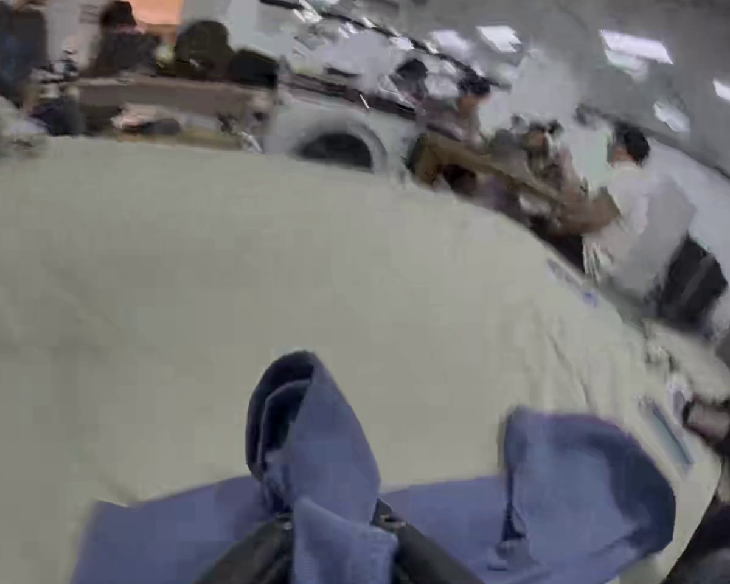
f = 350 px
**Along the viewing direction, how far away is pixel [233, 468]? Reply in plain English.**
The distance from the camera to pixel [233, 468] is 17.3 cm.

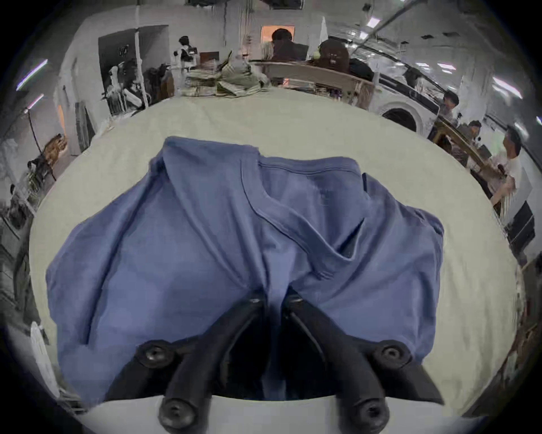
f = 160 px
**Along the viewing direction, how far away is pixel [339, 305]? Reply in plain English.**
The distance from the camera to pixel [339, 305] is 12.0 cm.

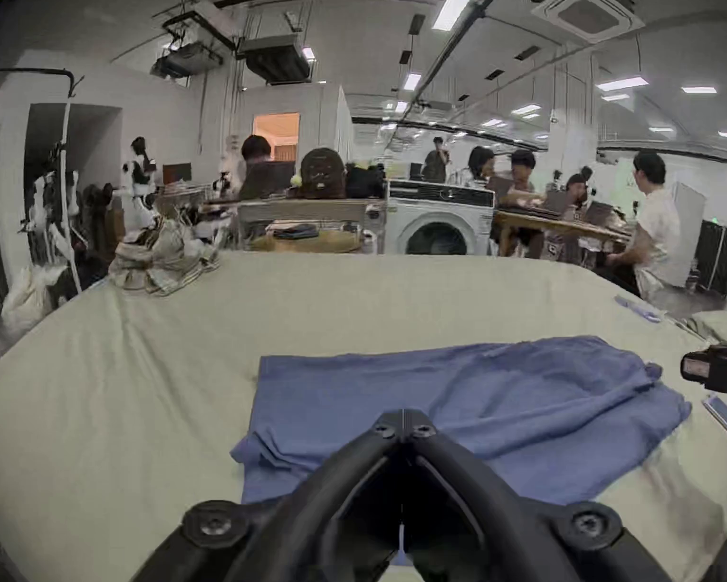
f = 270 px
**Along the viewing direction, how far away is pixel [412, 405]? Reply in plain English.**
The distance from the camera to pixel [412, 405] is 31.0 cm.

